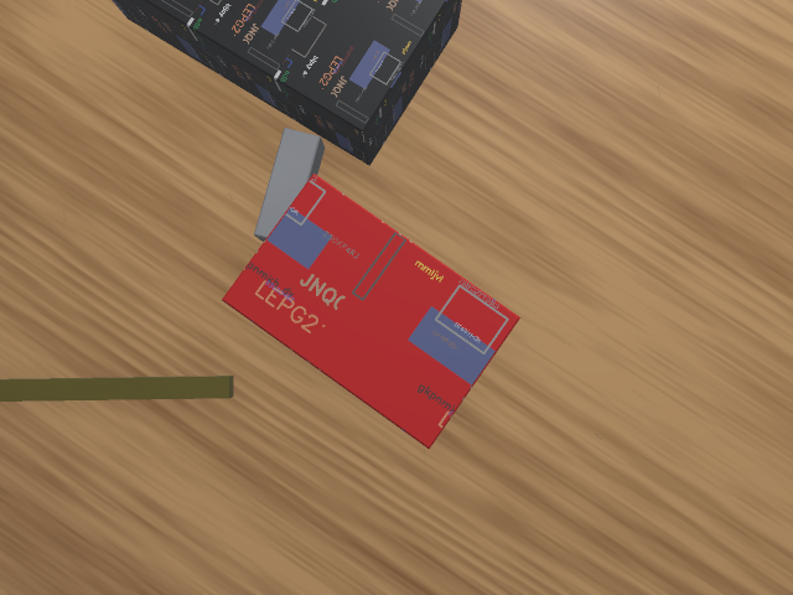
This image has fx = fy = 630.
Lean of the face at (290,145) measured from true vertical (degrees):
90
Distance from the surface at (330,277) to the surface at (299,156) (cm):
10.2
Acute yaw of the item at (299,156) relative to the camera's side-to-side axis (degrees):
75
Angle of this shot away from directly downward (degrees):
4
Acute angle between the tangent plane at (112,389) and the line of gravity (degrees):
90
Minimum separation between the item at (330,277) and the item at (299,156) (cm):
0.5
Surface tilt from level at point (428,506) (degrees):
0
